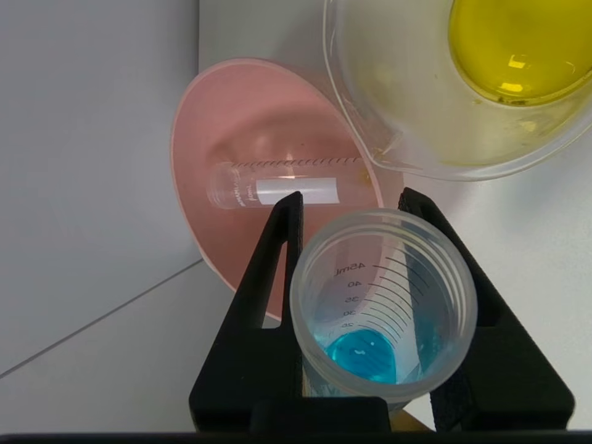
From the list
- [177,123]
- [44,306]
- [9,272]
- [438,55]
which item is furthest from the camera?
[44,306]

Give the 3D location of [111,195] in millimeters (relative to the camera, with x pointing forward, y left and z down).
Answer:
(309, 139, -20)

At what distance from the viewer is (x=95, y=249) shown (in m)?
0.321

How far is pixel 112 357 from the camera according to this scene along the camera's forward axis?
1.301 feet

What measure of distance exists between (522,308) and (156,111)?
28.7 cm

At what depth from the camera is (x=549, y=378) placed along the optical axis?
0.213 feet

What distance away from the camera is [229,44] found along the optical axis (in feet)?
0.938

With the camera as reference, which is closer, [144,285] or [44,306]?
[44,306]

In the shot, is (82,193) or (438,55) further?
(82,193)

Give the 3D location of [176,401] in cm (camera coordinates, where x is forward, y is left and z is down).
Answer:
(54.6, 16.1, 24.2)

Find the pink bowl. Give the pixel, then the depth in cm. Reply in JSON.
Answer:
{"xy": [238, 124], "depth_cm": 25.8}

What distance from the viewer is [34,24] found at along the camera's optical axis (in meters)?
0.219

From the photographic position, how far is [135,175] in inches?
12.51

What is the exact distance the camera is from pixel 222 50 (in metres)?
0.293

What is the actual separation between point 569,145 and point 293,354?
0.187m

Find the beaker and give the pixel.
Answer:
(485, 81)

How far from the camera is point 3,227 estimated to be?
10.11 inches

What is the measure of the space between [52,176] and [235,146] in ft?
0.391

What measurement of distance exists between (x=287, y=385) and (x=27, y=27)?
24.2 cm
